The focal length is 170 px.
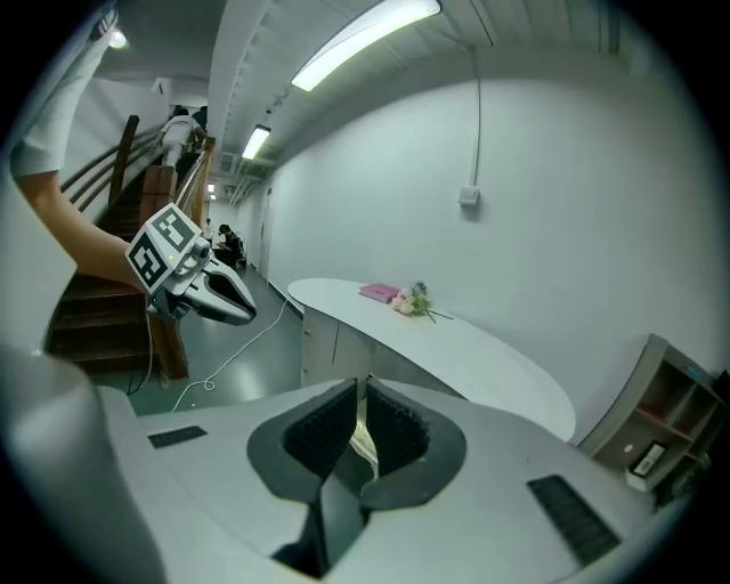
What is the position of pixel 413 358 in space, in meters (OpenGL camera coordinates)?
(0.127, -0.176, -0.427)

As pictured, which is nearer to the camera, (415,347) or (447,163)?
(415,347)

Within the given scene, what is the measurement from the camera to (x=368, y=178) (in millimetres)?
1152

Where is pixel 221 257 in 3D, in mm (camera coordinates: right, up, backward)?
(-2993, 723, -2960)

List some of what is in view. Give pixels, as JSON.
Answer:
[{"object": "table", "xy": [457, 354]}]

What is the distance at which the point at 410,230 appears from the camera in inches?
38.41

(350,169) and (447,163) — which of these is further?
(350,169)

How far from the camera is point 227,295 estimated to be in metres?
0.245

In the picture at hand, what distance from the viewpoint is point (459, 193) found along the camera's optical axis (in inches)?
29.70

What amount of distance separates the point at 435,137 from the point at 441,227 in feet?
1.886

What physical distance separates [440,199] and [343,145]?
1.156 m

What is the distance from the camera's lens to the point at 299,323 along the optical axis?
182.6 centimetres

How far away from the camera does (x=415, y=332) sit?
0.581 m

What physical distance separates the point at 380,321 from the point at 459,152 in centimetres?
97.1

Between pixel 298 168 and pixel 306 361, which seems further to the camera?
pixel 298 168

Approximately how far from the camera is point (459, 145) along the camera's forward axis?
2.288 ft

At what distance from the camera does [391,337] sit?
0.519 meters

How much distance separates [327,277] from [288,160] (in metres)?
2.229
